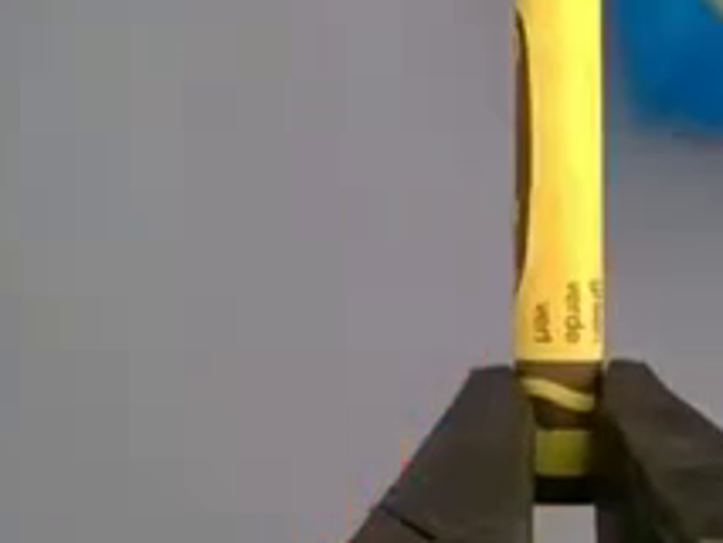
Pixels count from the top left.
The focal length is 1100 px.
**Question:** Estimate the depth separation of the yellow crayon at (551, 18) relative to the point at (721, 456).
**Answer:** Around 2.1cm deeper.

**Question:** How far does the camera sit from the point at (694, 96)?
**Answer:** About 27.3cm.

**Question:** What's the camera depth reading for the point at (392, 103)?
**Answer:** The point at (392, 103) sits about 27.8cm away.

**Question:** What depth would a depth sensor at the camera report for the point at (446, 361)?
**Answer:** Looks like 25.1cm.

**Question:** How far from the camera would you say the point at (324, 39) is?
**Answer:** Estimated at 28.2cm.

**Question:** Compute the depth of the point at (504, 89) in camera coordinates.
**Answer:** Its depth is about 28.5cm.

**Question:** I want to know how far the point at (188, 361) is from the camera.
**Answer:** The point at (188, 361) sits about 24.1cm away.

